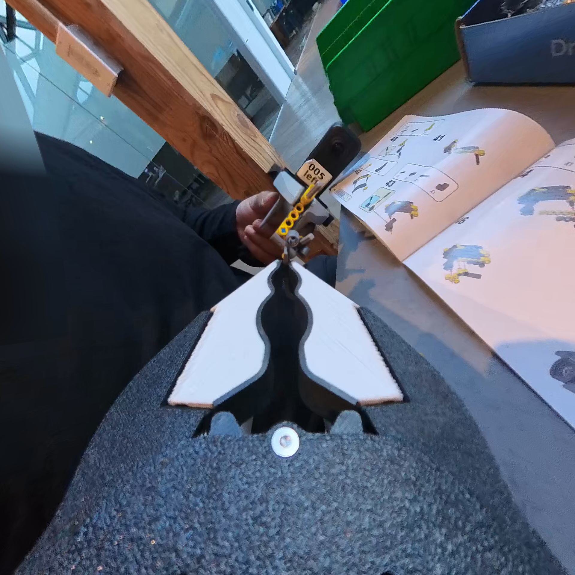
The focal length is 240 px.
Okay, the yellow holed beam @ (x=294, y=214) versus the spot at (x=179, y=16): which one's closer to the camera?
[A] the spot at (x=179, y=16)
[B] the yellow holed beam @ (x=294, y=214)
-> [B] the yellow holed beam @ (x=294, y=214)
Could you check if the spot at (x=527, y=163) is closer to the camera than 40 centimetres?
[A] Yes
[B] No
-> [A] Yes
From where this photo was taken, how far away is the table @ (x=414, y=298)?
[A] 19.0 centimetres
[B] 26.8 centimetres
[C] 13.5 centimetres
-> [A] 19.0 centimetres
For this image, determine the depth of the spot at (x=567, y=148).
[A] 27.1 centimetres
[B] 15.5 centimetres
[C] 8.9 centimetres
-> [B] 15.5 centimetres
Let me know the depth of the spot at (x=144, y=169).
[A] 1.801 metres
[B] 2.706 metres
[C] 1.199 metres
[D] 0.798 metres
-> [B] 2.706 metres
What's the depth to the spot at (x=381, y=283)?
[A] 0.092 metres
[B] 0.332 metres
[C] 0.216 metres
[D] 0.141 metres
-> [C] 0.216 metres
